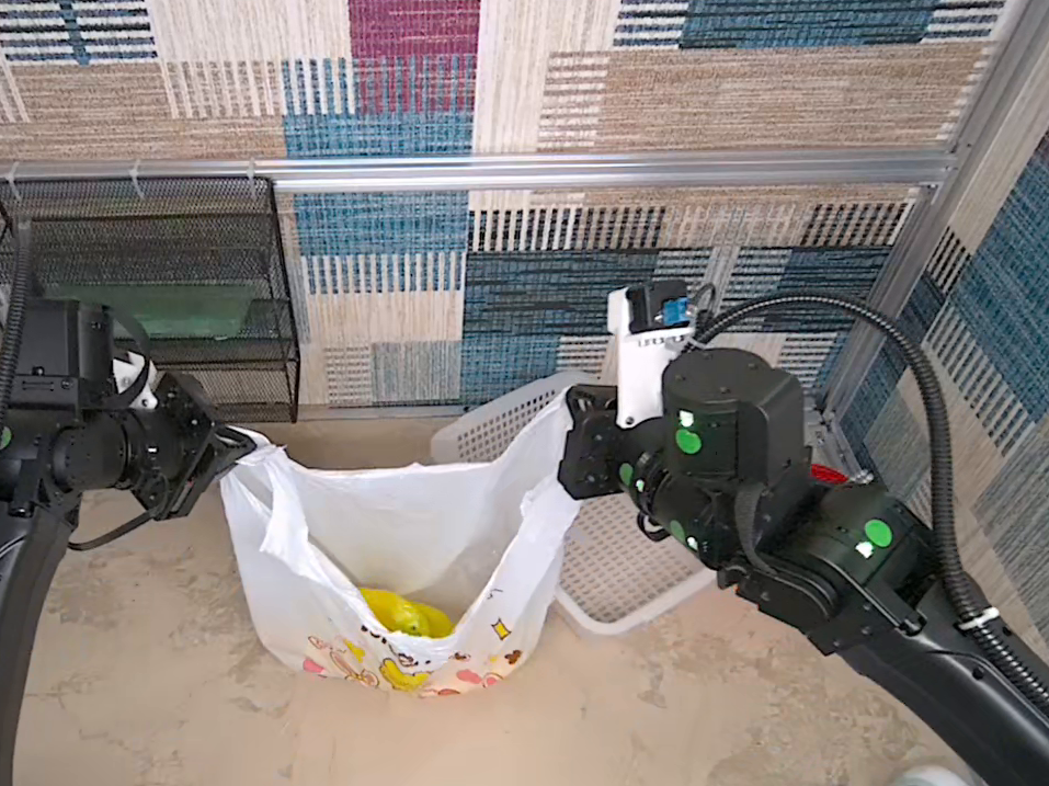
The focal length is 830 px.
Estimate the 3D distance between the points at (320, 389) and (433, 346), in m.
0.182
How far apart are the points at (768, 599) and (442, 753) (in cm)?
54.3
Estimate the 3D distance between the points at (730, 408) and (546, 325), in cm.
75.7
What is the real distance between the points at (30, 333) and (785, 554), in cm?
46.0
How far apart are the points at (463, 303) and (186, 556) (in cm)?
50.1
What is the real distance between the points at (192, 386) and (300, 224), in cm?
47.7
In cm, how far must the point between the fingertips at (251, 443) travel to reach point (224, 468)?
5.9
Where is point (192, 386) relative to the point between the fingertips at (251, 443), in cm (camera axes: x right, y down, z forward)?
-2.9, -3.8, -8.5
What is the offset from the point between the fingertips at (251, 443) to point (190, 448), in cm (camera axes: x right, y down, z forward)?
-2.7, 1.0, -9.8
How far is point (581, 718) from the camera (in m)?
0.933
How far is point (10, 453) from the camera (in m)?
0.463
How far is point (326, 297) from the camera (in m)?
1.124
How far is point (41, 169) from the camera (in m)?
0.944
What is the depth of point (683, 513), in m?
0.494
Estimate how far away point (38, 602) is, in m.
0.478
